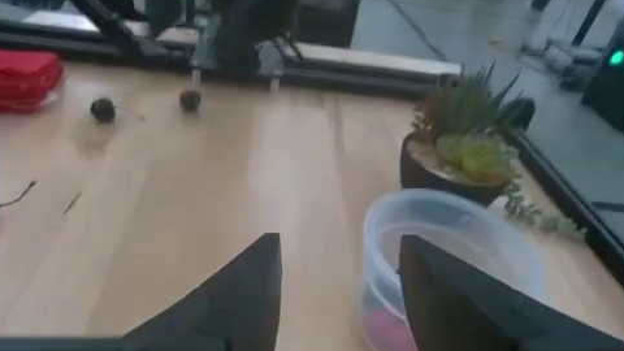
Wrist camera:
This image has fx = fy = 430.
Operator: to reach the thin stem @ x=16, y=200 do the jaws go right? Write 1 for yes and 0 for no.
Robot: 0
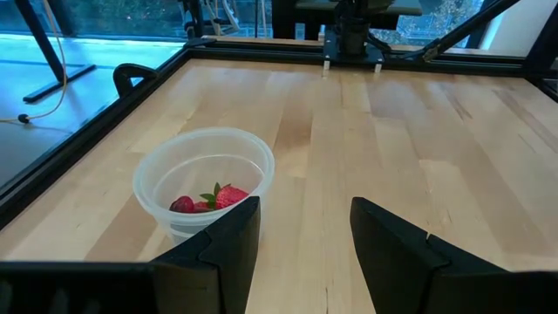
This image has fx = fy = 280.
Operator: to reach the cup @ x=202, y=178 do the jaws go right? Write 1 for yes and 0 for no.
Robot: 0
